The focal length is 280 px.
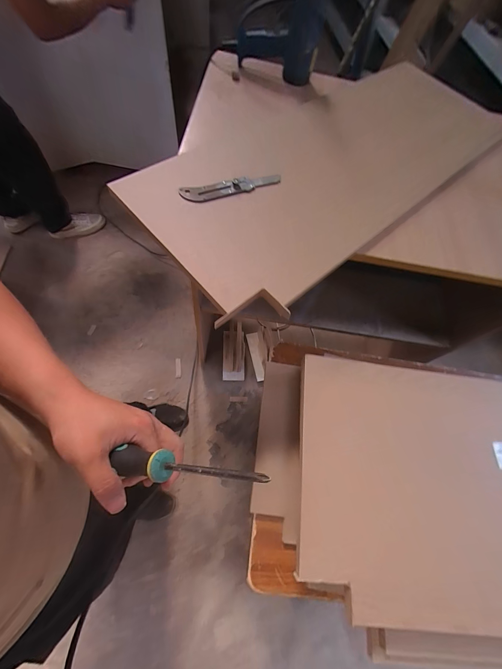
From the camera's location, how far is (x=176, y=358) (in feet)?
4.114

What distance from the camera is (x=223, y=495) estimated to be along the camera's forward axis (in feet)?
3.484

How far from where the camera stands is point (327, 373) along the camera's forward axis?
1.606 feet

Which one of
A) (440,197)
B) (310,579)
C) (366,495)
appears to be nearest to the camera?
(310,579)

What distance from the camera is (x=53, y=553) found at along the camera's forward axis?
11.24 inches

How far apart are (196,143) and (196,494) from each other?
1.118 m

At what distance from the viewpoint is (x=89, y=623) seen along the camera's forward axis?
0.833 metres

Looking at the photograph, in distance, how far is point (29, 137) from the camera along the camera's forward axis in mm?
1026

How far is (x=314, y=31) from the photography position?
585mm

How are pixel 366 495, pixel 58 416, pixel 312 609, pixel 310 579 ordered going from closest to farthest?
pixel 58 416 → pixel 310 579 → pixel 366 495 → pixel 312 609

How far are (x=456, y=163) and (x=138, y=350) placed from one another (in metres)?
1.236

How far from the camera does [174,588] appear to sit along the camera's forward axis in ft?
3.042

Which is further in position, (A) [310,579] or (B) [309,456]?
(B) [309,456]

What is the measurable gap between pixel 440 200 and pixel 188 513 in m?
1.201

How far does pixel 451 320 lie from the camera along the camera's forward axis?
0.989 meters

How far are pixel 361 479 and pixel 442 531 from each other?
12.6 centimetres

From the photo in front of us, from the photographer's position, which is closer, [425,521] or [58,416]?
[58,416]

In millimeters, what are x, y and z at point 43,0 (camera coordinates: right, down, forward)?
(-594, -954, 797)

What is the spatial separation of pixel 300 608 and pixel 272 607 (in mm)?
91

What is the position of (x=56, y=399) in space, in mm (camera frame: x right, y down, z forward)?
(-183, 61, 262)

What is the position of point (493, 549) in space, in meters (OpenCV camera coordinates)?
(0.350, 0.310, 0.402)

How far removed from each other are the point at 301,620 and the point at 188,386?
89.4 centimetres

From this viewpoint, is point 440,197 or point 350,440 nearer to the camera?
point 350,440
